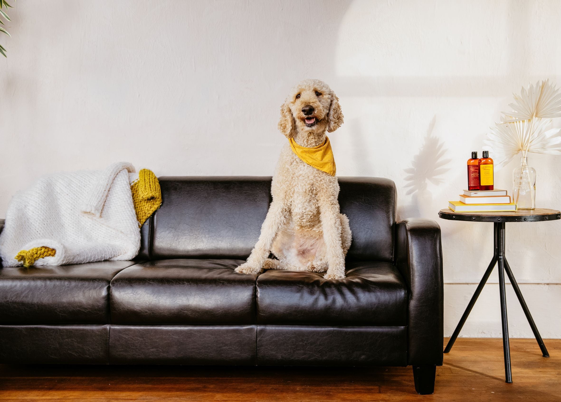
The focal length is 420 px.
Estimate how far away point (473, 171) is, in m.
2.205
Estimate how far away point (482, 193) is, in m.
2.088
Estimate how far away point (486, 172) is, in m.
2.184
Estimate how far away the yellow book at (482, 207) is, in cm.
206.6
